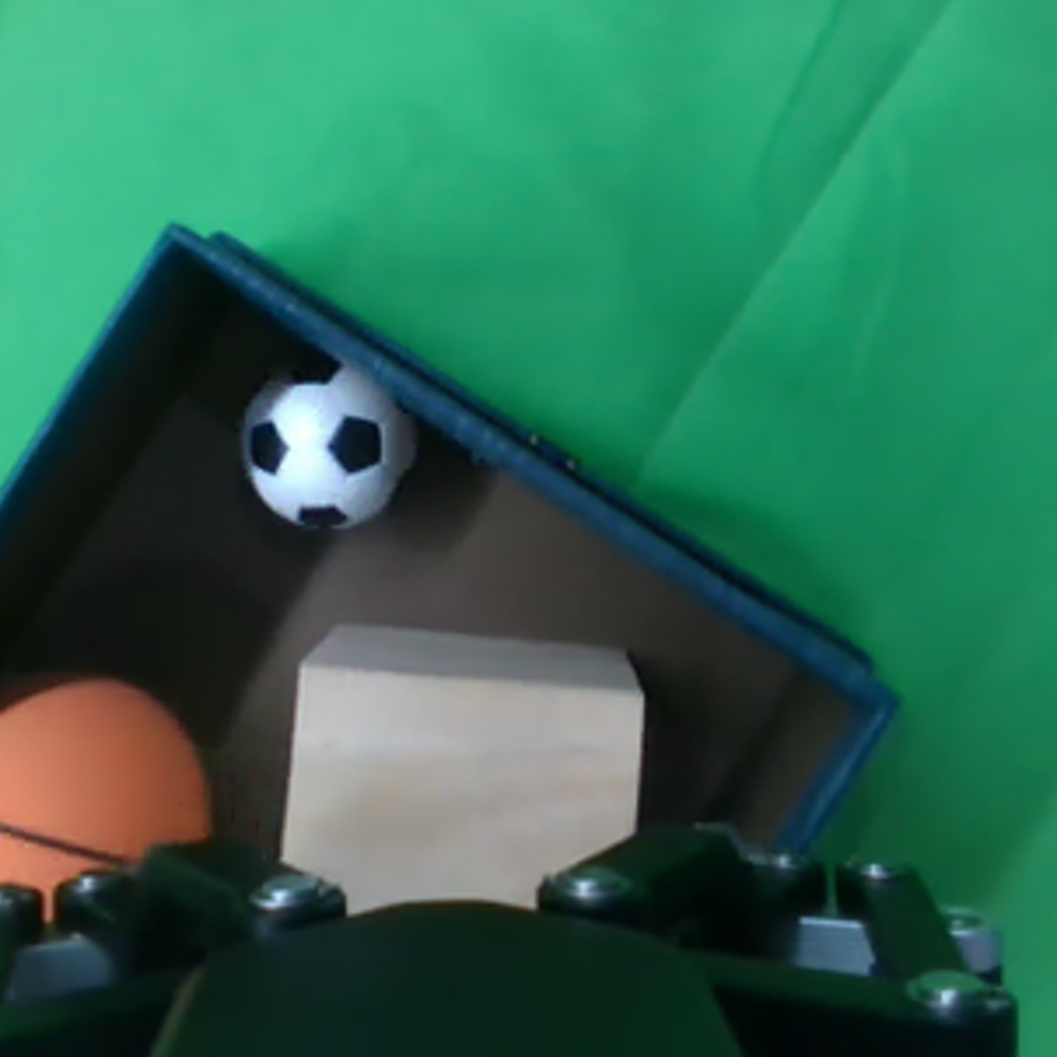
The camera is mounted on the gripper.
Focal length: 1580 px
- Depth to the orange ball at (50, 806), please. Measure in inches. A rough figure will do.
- 11 inches
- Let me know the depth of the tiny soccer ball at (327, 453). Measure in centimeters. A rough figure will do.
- 30 centimeters
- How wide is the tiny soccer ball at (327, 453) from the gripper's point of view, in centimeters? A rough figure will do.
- 3 centimeters
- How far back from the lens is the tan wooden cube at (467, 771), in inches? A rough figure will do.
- 11 inches
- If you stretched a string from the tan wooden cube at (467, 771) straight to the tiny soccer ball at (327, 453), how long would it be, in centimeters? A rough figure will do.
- 7 centimeters
